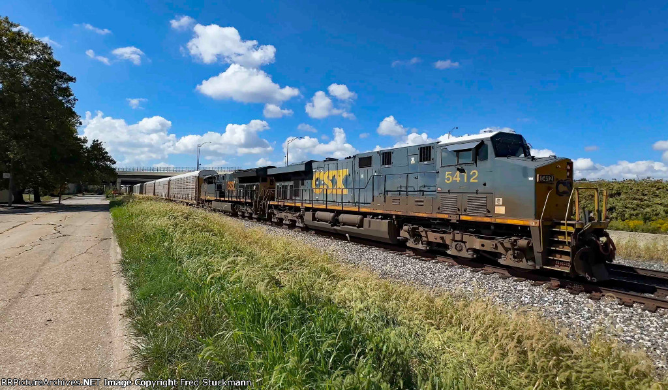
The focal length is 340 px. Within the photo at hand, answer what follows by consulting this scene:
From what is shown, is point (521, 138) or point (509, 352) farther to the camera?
point (521, 138)

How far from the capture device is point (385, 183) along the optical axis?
11.1 metres

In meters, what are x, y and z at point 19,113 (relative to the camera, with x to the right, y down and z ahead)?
(-23.46, -6.03, 25.06)

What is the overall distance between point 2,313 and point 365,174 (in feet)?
32.1

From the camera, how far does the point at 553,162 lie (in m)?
7.25

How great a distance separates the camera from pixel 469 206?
8094 millimetres

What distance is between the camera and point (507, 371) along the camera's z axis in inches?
111

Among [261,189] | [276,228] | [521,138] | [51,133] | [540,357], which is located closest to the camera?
[540,357]

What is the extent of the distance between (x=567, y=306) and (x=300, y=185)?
12.5 m

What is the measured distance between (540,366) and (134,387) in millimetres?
3406

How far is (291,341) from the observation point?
9.13 feet

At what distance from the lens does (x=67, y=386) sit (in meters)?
2.87

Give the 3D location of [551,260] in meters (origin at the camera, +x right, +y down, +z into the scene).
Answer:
(4.45, 1.33, 6.88)

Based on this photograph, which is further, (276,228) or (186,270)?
(276,228)

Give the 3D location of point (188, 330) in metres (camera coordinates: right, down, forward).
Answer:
(-1.47, 1.36, 3.38)

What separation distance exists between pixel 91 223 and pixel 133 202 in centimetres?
564

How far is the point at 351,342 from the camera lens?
9.06 ft

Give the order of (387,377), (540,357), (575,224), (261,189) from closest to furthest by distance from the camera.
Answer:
(387,377) < (540,357) < (575,224) < (261,189)

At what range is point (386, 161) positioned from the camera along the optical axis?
1119cm

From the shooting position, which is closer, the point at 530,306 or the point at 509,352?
the point at 509,352

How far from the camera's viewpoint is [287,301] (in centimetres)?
330

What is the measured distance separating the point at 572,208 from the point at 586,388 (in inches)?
246

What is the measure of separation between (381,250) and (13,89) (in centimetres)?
3069
